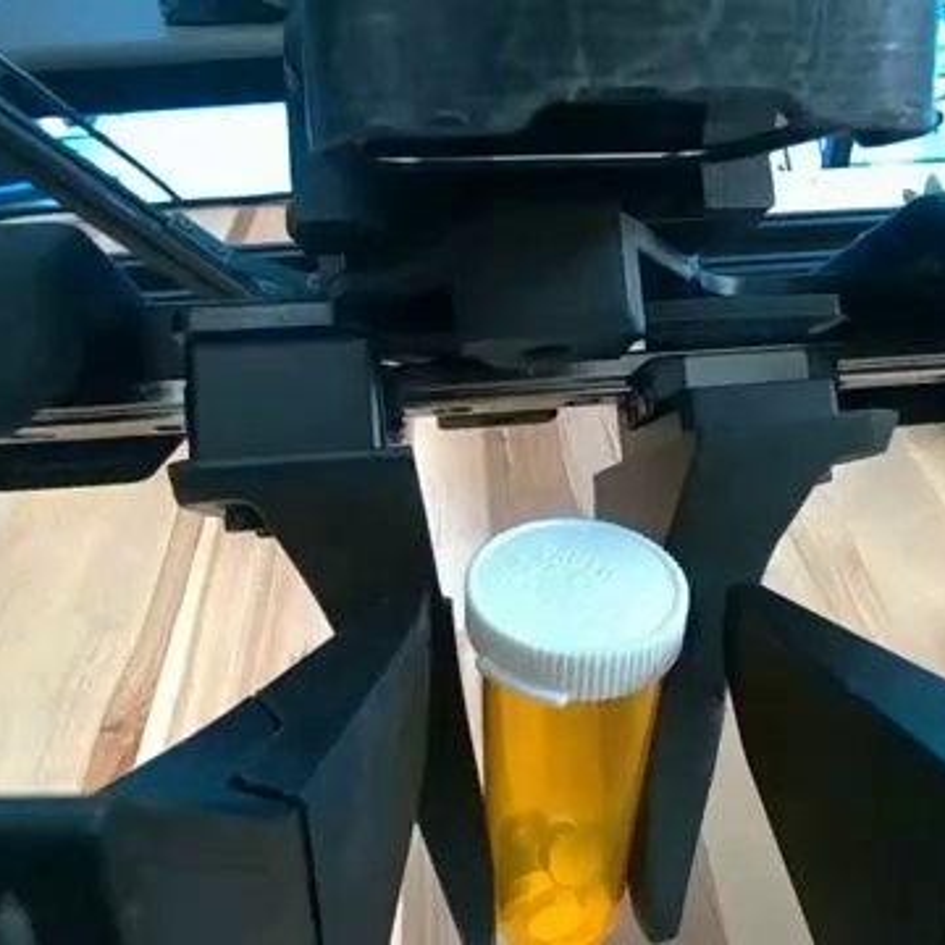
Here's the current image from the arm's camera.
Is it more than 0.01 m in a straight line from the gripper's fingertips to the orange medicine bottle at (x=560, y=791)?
yes
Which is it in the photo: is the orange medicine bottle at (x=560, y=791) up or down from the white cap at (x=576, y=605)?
down
